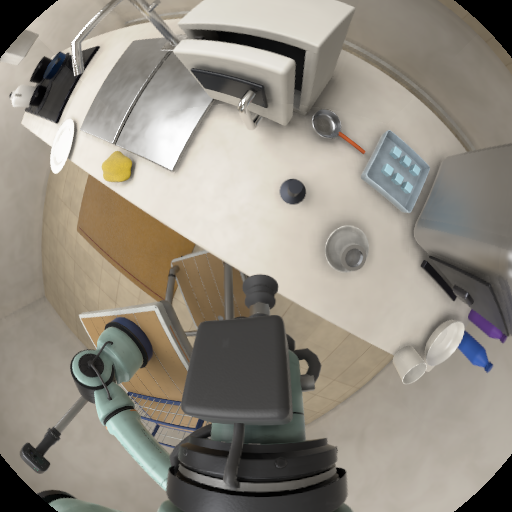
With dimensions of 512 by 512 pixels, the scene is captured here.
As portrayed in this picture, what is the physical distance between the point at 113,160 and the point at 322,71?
566 mm

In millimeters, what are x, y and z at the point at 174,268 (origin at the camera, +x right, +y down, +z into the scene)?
(-559, 86, 1258)

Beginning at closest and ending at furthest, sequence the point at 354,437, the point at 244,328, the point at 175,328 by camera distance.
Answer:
the point at 244,328 → the point at 175,328 → the point at 354,437

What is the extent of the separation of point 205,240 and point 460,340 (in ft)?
2.921

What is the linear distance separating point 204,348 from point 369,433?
2141 millimetres

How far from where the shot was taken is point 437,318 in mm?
406

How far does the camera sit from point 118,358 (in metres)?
0.354

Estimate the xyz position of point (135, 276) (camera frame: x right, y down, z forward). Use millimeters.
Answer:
(-1125, 191, 1576)

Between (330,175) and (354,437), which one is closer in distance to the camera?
(330,175)

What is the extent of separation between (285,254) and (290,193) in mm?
147

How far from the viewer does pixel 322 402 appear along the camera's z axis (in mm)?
1686

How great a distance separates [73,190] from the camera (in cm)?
150.7

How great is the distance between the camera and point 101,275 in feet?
5.544

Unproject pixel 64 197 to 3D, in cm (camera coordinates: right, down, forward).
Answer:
(-245.7, -75.1, 155.6)

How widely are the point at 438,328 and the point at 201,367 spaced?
2.286ft

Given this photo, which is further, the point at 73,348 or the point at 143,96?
the point at 73,348

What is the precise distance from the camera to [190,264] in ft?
4.274

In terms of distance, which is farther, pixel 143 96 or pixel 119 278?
pixel 119 278

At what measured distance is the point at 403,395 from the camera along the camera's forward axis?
3.388ft

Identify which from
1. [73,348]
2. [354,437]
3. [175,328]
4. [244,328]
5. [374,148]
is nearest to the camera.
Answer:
[244,328]

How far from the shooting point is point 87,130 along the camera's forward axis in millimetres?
404

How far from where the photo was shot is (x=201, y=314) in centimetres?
139.3

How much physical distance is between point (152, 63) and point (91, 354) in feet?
2.743
